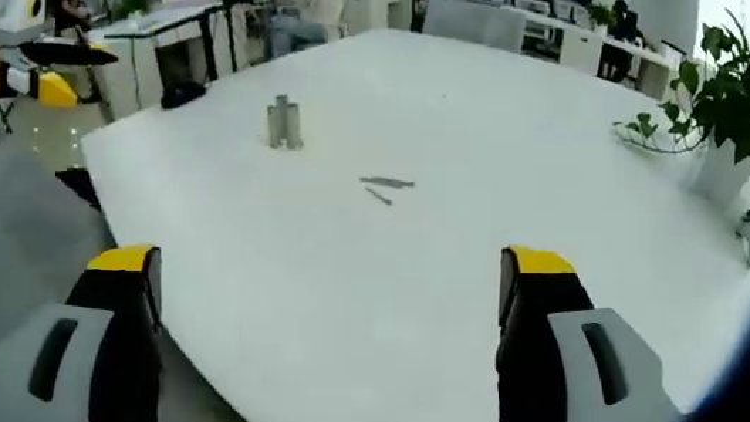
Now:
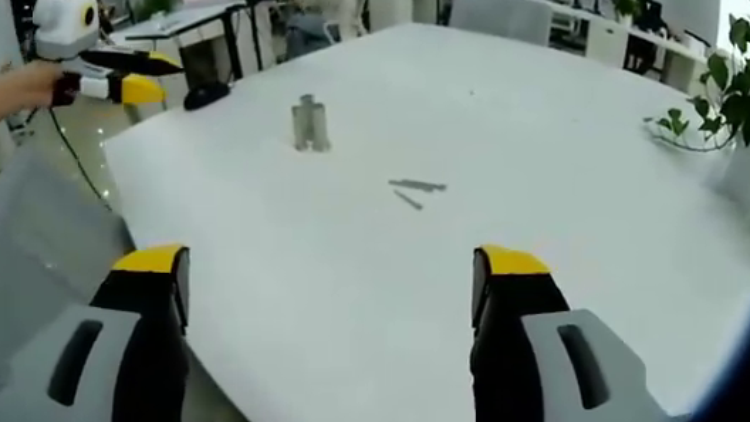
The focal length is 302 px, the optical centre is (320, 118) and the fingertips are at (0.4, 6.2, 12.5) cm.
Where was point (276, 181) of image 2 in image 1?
[251, 177]
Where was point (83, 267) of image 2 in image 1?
[63, 262]
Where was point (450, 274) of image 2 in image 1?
[425, 271]
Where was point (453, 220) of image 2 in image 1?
[425, 217]
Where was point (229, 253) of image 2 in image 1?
[204, 247]
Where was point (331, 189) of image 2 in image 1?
[305, 185]
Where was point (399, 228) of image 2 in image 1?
[371, 224]
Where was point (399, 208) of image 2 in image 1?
[371, 205]
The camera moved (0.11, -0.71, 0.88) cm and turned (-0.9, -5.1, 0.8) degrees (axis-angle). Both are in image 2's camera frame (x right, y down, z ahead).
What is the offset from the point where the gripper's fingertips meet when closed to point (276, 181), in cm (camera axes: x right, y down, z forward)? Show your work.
In image 1: (251, 177)
Lens distortion: small
Corrected for the turn = (251, 177) rotated by (0.9, 5.1, -0.8) degrees = (280, 172)
Shift in y = 172 − 181 = -9 px, too small to triangulate
Depth by eye ≈ 36.4 cm
Right of the camera ≈ -5.5 cm
Down from the camera ≈ 7.8 cm
Offset = (right, down, depth) − fingertips = (-5.5, 7.8, 36.4) − (0.4, 6.2, 12.5) = (-5.9, 1.6, 23.9) cm
Between the fingers? no
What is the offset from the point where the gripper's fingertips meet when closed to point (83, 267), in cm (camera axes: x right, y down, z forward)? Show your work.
In image 1: (63, 262)
Lens distortion: too large to triangulate
Depth by eye ≈ 20.1 cm
Right of the camera ≈ -23.7 cm
Down from the camera ≈ 14.9 cm
Offset = (right, down, depth) − fingertips = (-23.7, 14.9, 20.1) − (0.4, 6.2, 12.5) = (-24.1, 8.7, 7.6) cm
Between the fingers? no
